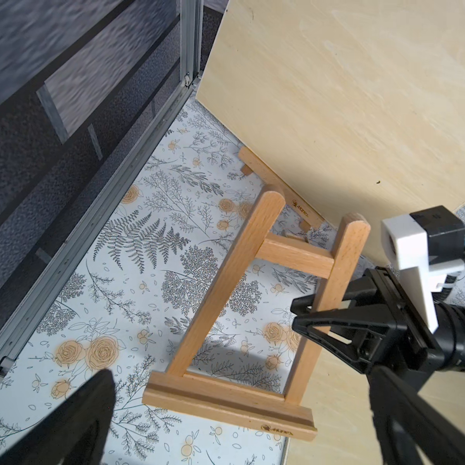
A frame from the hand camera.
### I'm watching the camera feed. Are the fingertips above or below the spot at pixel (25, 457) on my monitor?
above

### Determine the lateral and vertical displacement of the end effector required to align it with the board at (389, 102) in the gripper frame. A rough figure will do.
right by 20 cm and up by 7 cm

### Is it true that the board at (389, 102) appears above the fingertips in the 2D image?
yes

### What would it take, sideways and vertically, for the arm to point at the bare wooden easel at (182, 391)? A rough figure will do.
left by 6 cm and down by 17 cm

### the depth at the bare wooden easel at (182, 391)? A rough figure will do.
27 cm

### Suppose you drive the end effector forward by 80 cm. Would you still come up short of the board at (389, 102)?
no

